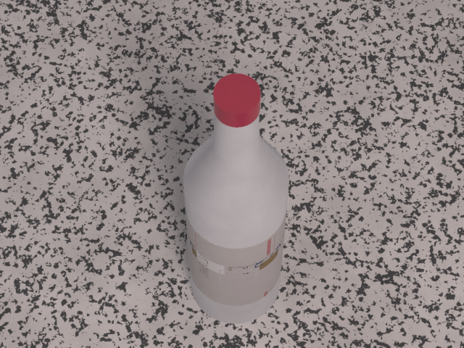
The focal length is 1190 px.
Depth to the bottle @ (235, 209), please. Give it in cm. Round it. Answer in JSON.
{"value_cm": 82}

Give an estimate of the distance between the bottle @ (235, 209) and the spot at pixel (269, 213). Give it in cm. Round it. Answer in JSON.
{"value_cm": 3}

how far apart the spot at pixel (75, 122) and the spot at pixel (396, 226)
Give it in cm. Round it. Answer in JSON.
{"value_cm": 31}

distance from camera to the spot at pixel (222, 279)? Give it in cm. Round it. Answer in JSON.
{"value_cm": 92}

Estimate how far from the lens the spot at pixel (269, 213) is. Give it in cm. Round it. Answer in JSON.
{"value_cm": 84}

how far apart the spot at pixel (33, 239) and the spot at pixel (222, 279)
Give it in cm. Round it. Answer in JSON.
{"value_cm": 20}

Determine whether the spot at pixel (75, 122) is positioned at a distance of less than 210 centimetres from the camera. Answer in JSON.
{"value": true}

